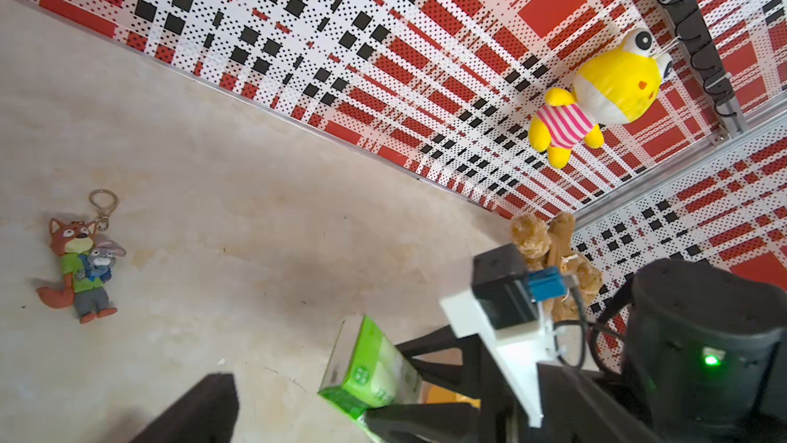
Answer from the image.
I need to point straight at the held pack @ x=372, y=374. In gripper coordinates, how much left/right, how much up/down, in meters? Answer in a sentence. The alignment correction needed for the held pack @ x=372, y=374 in the tool frame is 0.012 m left and 0.125 m down.
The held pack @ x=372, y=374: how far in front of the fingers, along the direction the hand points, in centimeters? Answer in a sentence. The forward distance from the fingertips along the tool axis to the held pack @ x=372, y=374 is 9.8 cm.
